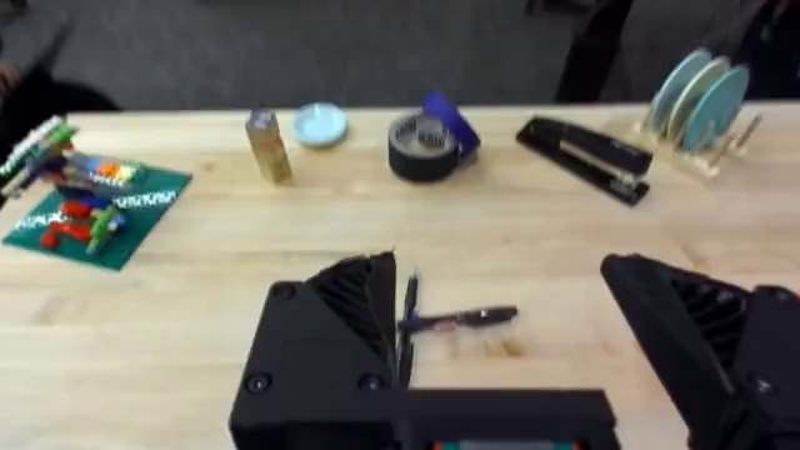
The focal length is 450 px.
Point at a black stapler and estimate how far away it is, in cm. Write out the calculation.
Pixel: (604, 160)
Edge pixels: (528, 123), (646, 182)
Apparent size = √((646 − 528)² + (182 − 123)²) = 132 px
True size ≈ 17.2 cm
Depth = focal length × true size / apparent size = 450 × 17.2 / 132 = 58.6 cm
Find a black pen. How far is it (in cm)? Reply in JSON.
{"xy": [409, 311], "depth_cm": 47.0}
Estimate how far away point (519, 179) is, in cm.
60.1
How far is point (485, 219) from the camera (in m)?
0.558
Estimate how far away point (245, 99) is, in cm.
226.3
